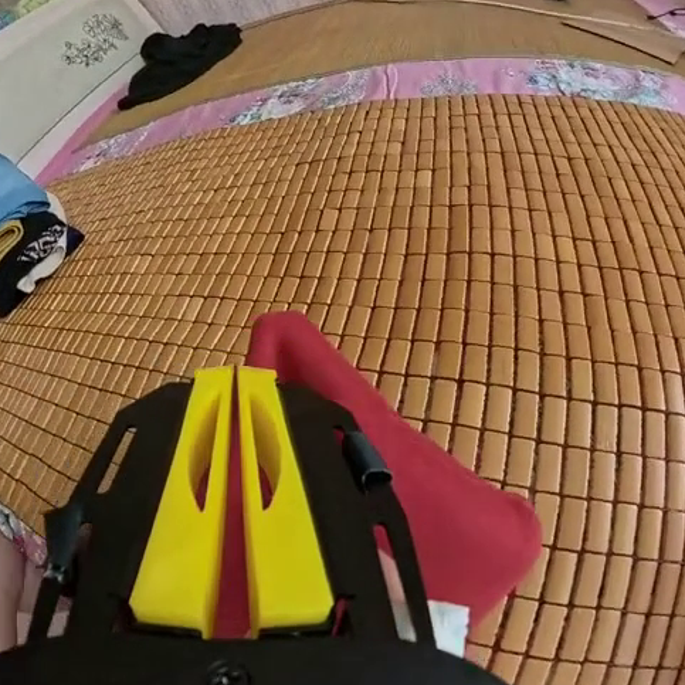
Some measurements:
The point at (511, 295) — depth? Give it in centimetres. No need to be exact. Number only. 41
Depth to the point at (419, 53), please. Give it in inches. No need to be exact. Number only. 33
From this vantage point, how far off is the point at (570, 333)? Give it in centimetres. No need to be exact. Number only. 38
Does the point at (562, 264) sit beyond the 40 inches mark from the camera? no
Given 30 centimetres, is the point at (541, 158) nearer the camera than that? no
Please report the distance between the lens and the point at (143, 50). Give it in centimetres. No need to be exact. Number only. 141
